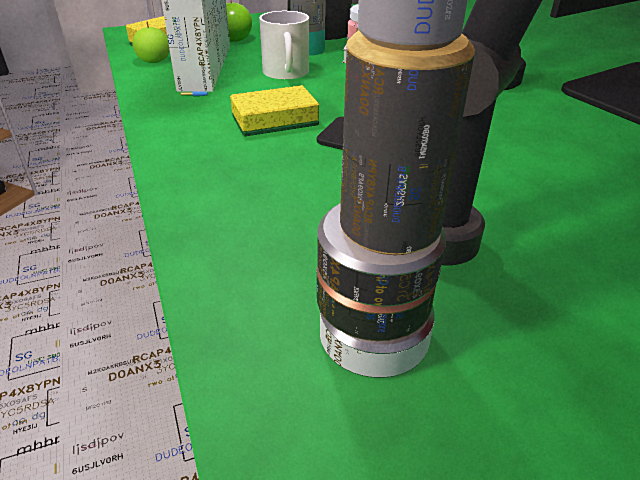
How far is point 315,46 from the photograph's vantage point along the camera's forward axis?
915 millimetres

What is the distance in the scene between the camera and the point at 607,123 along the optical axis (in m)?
0.714

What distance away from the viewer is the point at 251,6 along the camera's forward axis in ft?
9.894

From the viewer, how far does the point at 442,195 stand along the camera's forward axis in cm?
30.3

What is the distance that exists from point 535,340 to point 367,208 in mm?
199

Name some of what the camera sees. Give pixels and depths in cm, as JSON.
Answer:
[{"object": "sponge", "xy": [274, 110], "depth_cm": 66.7}]

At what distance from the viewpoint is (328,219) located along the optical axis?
351mm

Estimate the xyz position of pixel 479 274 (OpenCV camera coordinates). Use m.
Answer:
(0.143, 0.031, 0.466)

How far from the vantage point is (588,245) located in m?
0.501

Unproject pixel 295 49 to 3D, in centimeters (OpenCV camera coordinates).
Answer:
(-3.8, -29.5, 80.8)

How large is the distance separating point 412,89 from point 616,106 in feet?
2.037

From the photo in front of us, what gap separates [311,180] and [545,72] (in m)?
0.518

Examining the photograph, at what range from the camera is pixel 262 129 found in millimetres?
678

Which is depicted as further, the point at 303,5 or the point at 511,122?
the point at 303,5

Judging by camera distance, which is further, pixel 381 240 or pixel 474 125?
pixel 474 125

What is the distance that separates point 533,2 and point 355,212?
0.186 m

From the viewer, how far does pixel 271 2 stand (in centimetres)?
304.2

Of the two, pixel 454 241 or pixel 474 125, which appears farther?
pixel 454 241
